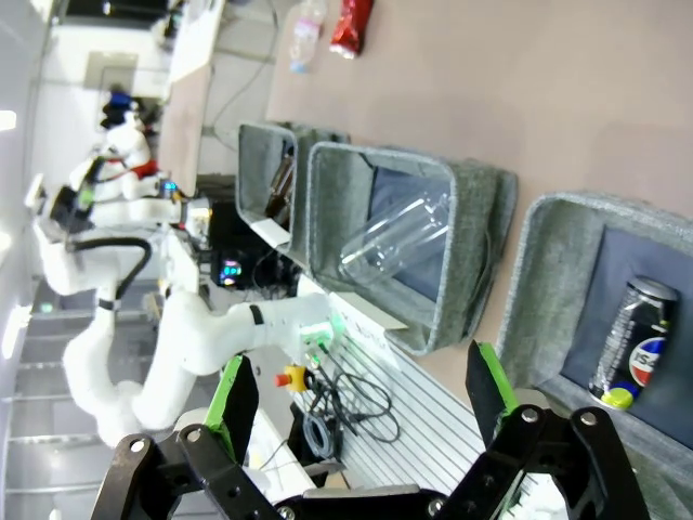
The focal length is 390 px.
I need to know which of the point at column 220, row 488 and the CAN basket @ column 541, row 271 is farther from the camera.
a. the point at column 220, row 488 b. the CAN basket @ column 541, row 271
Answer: b.
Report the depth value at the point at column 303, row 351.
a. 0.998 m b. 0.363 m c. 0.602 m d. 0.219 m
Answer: a.
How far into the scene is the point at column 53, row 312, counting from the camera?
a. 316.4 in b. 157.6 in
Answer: b.
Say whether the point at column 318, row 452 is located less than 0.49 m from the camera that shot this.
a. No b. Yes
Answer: a.
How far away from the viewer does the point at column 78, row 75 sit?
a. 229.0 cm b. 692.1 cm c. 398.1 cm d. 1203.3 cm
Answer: c.
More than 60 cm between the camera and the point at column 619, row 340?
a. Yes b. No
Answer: b.
